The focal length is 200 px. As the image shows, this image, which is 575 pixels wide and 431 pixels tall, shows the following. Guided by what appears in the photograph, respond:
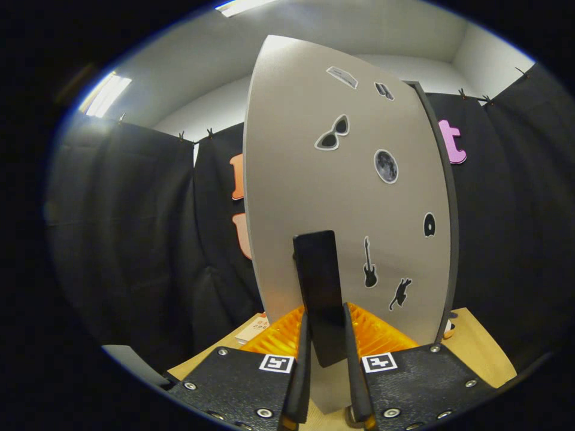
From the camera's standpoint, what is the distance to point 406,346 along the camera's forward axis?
0.06 metres

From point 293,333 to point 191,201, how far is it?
1.19 m

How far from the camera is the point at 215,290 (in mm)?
1077

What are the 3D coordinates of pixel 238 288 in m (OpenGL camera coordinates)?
(-0.310, -0.486, -1.079)

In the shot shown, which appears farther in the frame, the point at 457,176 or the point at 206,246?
the point at 206,246

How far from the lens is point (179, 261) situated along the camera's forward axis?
0.99 meters

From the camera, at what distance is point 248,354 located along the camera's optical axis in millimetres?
64

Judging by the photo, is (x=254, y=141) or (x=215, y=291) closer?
(x=254, y=141)

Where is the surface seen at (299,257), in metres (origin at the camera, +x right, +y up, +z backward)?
(0.007, -0.030, -0.122)

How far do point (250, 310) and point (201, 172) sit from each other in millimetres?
999

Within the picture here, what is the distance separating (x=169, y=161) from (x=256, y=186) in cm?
121.6

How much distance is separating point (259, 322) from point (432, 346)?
0.81m

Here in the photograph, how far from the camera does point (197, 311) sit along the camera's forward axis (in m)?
0.97

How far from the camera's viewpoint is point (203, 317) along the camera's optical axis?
97.7 cm

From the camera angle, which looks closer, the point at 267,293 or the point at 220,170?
the point at 267,293

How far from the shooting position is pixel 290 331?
95 mm

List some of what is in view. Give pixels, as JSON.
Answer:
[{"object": "wooden table", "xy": [478, 343]}, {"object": "grey cabinet", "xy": [323, 198]}]

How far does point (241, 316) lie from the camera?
1.06m
